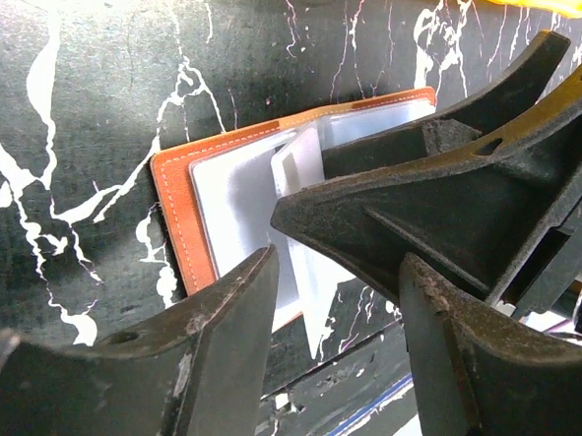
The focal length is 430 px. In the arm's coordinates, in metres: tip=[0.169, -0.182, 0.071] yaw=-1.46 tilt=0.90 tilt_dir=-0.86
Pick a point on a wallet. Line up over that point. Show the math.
Wallet: at (223, 175)
Spot straight below the gripper: (326, 250)
Offset right in the picture ≈ -0.007 m
Offset up in the picture ≈ 0.017 m
Picture right, in the arm's axes = (cos(yaw), sin(yaw)) = (cos(-1.46), sin(-1.46)) = (0.111, -0.994)
Picture up, in the arm's axes = (-sin(yaw), cos(yaw)) = (0.994, 0.111)
Move = offset right × picture right + offset up × picture up = -0.007 × (0.111, -0.994) + 0.017 × (0.994, 0.111) = (0.016, 0.009) m
Target = tip + move = (0.169, -0.182) + (0.016, 0.009) = (0.185, -0.173) m
Length of the move = √(0.016² + 0.009²) = 0.018 m
Lined up before the move (within 0.02 m)? 0.018 < 0.02, so yes
